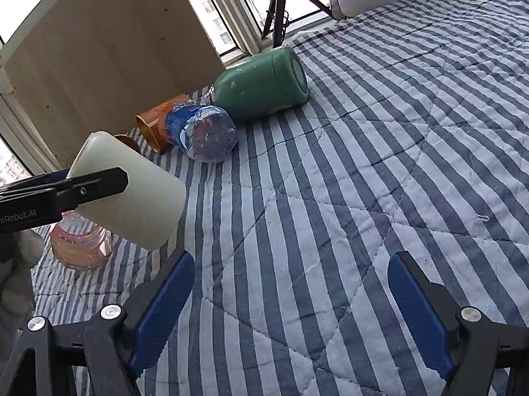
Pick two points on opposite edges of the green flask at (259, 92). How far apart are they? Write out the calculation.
Actual size ≈ 7.3 cm
Opposite edges: (249, 58), (267, 115)
Apparent size = √((267 - 249)² + (115 - 58)²) = 60 px
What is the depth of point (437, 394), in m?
0.097
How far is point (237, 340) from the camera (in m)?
0.163
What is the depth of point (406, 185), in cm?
19.8
